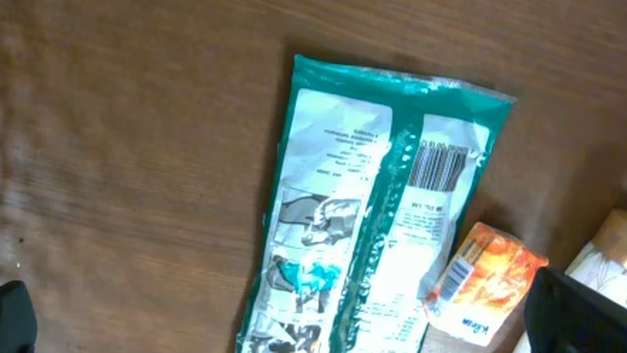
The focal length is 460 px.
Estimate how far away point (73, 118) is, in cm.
29.0
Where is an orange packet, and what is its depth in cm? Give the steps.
Location: (482, 288)
Opposite edges: (451, 334), (514, 239)
Size in the image = sqrt((514 - 451)**2 + (334 - 239)**2) = 114 px
Real size ~ 7.7 cm
Depth = focal length * real size / size in the image = 460 * 7.7 / 114 = 31.1 cm
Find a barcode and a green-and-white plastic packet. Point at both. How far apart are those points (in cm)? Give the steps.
Barcode: at (441, 161), depth ~ 29.0 cm
Green-and-white plastic packet: at (390, 134), depth ~ 28.1 cm
Gap across the image ~ 3.8 cm
Depth gap = 29.0 - 28.1 = 0.9 cm
Total distance = sqrt(gap across the image**2 + depth gap**2) = sqrt(3.8**2 + 0.9**2) = 3.9 cm
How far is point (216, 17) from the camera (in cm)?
27.8
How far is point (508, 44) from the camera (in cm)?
28.9
